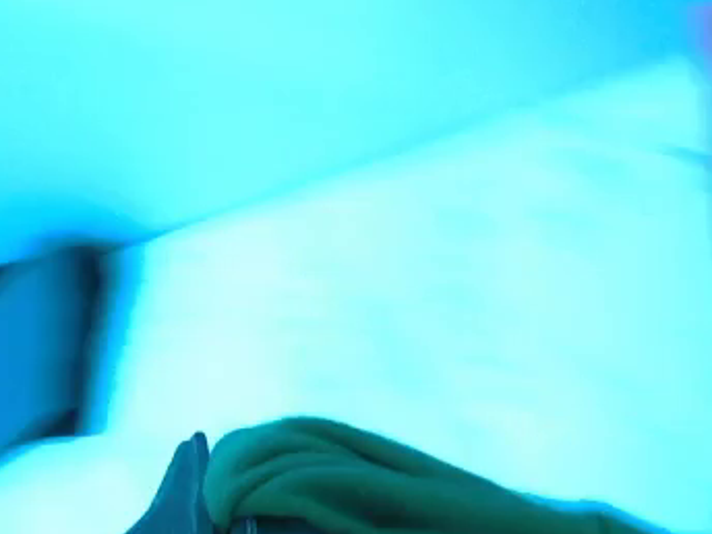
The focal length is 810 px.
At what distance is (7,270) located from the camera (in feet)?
3.007

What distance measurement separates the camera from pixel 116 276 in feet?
2.905

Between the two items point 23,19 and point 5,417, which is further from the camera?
point 5,417

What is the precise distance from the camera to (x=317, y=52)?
2.145 feet

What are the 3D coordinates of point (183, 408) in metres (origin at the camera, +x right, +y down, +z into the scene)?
(-0.163, 0.134, 0.745)

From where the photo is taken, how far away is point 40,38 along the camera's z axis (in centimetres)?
63.4

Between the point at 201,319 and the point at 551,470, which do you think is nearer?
the point at 551,470

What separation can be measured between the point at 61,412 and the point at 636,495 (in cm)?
55.7

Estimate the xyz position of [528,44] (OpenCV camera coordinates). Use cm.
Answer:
(12.6, -16.4, 64.7)

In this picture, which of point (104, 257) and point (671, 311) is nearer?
point (671, 311)

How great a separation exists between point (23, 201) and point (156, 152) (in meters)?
0.187

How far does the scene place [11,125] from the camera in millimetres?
728

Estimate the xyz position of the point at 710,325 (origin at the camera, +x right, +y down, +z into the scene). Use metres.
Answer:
(0.221, 0.039, 0.543)

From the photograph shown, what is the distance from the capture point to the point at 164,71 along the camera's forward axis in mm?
668

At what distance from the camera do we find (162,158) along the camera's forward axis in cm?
77.1

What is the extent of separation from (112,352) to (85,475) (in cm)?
13.3

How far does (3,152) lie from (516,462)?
1.813 feet

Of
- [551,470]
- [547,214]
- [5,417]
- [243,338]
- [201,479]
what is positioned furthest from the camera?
[5,417]

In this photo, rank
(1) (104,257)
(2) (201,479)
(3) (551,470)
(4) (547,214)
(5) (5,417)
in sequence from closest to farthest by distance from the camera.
(2) (201,479)
(3) (551,470)
(4) (547,214)
(5) (5,417)
(1) (104,257)

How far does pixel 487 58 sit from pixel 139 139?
0.314 metres

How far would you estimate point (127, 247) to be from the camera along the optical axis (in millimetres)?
899

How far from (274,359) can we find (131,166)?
0.793 ft

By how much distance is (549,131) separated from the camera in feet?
2.217
